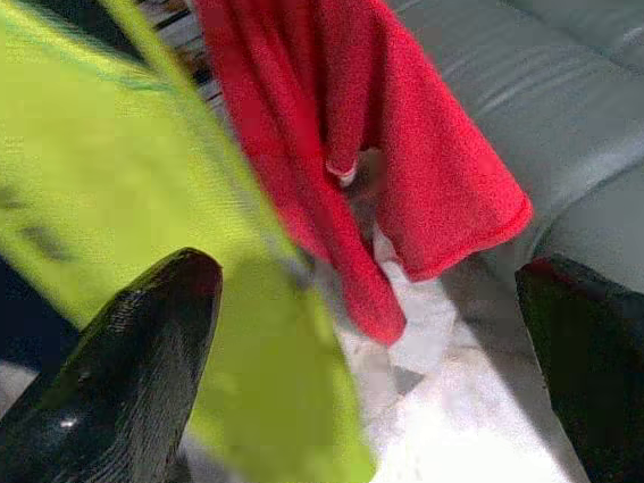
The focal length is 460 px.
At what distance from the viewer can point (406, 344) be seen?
836 millimetres

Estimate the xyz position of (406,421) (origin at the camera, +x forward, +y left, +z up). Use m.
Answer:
(0.764, -0.142, -0.304)

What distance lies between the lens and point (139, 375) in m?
0.07

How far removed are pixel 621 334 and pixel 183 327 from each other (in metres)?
0.07

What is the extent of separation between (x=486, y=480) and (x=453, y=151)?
1.945 feet

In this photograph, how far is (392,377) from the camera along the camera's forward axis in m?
0.81

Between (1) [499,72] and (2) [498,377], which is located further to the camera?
(2) [498,377]

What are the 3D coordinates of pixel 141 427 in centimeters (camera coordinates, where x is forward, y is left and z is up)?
(6.5, 2.6, -2.7)

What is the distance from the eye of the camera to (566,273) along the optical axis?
87 mm

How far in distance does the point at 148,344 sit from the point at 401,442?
76.7 centimetres

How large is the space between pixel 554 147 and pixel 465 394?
452 millimetres

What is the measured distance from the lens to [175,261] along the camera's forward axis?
0.299 ft

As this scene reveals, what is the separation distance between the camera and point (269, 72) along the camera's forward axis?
1.147 feet

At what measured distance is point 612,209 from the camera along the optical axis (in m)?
0.42

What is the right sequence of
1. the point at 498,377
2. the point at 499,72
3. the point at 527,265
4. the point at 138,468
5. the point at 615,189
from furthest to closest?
the point at 498,377 → the point at 499,72 → the point at 615,189 → the point at 527,265 → the point at 138,468

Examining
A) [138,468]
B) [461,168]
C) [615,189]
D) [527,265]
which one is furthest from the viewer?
[615,189]

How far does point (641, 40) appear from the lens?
0.54 metres

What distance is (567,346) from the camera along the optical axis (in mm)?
83

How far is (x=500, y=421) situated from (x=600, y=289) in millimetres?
734

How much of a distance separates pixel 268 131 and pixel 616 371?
348 mm

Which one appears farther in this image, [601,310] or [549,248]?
[549,248]

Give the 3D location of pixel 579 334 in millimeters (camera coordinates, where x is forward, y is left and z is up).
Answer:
(79, -45, -16)
